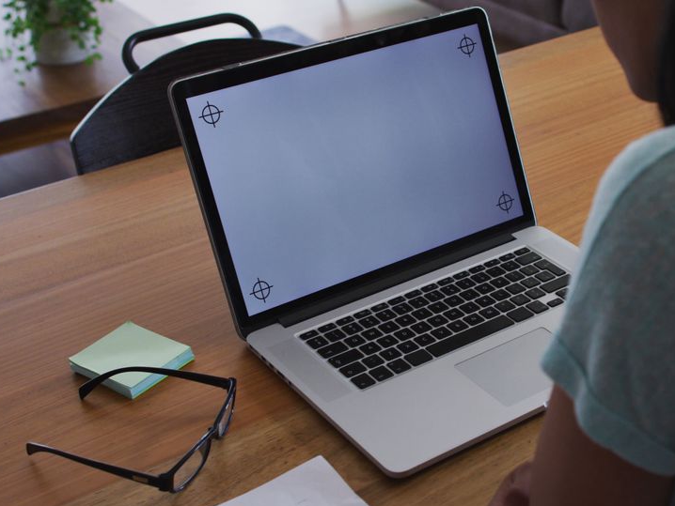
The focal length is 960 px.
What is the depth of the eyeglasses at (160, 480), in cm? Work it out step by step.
Endpoints: (26, 442), (214, 442)
Physical size ~ 16.7 cm
Size in the image = 214 - 26 = 188 px
Depth = focal length * physical size / size in the image = 960 * 16.7 / 188 = 85.3 cm
